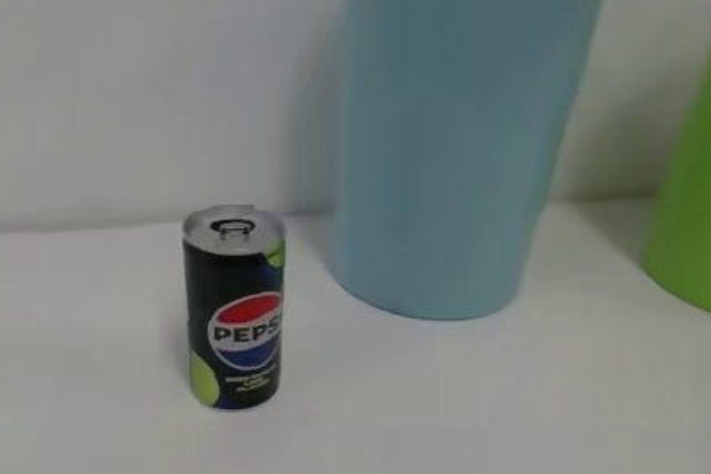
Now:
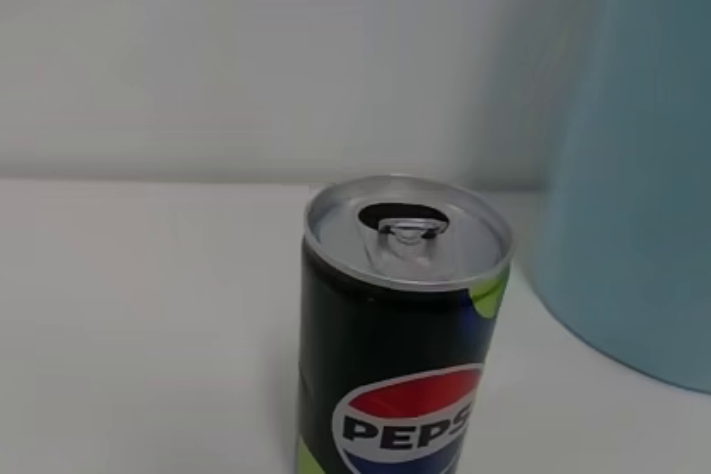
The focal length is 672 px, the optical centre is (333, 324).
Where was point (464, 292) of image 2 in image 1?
[261, 254]
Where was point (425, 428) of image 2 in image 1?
[254, 329]
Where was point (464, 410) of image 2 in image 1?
[274, 319]
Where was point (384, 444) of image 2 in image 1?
[235, 339]
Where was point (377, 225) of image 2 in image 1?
[219, 229]
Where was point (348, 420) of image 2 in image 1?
[216, 329]
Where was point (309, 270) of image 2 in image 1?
[187, 251]
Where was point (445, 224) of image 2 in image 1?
[253, 226]
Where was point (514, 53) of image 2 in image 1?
[304, 124]
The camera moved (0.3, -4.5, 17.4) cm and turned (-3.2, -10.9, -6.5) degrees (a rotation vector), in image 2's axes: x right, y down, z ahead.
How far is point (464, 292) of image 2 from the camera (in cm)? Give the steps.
Match in image 1: (261, 254)
Lens distortion: small
Corrected for the turn = (261, 254) rotated by (3.2, 10.9, 6.5) degrees = (400, 215)
Parallax in y = 215 − 292 = -77 px
Pixels from centre = 215 − 324 = -109 px
Depth = (focal length × move down − pixels from centre × move ahead) / parallax = (672 × (-4.5) − (-109) × 17.4) / (-77) = (-3024 − (-1896.6)) / (-77) = -1127.4 / (-77) = 14.6 cm
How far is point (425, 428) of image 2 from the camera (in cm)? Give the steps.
Match in image 1: (254, 329)
Lens distortion: small
Corrected for the turn = (254, 329) rotated by (3.2, 10.9, 6.5) degrees = (384, 290)
Parallax in y = 290 − 428 = -138 px
Pixels from centre = 290 − 324 = -34 px
Depth = (focal length × move down − pixels from centre × move ahead) / parallax = (672 × (-4.5) − (-34) × 17.4) / (-138) = (-3024 − (-591.6)) / (-138) = -2432.4 / (-138) = 17.6 cm
